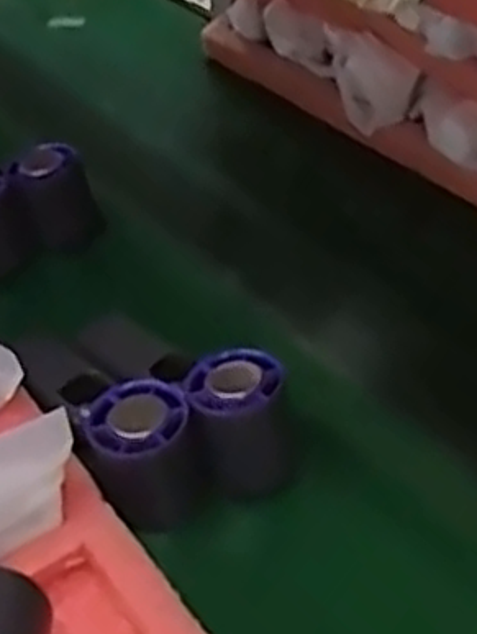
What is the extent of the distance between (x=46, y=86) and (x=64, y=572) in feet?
3.328

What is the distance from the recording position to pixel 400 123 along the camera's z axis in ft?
2.577

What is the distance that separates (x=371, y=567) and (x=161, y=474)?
7.70 inches

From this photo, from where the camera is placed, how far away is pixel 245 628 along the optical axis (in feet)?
2.144

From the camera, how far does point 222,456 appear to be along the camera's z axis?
0.554 metres

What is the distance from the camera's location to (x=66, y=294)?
0.748m

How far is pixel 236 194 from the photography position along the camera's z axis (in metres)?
1.035

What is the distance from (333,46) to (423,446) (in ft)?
1.093

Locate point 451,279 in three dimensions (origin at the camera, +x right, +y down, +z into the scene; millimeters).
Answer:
(169, -30, 829)

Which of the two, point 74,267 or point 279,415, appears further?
point 74,267

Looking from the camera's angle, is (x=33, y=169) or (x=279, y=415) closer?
(x=279, y=415)

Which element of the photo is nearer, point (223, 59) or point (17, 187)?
point (17, 187)

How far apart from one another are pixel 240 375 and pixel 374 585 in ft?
0.635

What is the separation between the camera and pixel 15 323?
2.383 ft

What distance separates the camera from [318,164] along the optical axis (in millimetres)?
1019

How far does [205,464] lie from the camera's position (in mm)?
552

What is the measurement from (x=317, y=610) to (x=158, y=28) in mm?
959

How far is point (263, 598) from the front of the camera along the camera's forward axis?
2.147 feet

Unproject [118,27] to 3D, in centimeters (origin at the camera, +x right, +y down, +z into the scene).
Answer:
(-16.3, -39.4, 139.0)

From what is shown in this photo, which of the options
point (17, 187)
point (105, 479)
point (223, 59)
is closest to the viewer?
point (105, 479)

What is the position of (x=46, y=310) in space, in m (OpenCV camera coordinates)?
(-0.135, -0.005, 0.741)

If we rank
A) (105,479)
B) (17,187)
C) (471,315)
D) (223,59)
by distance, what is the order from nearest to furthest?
(105,479)
(17,187)
(471,315)
(223,59)

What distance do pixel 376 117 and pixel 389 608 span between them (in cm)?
34.9
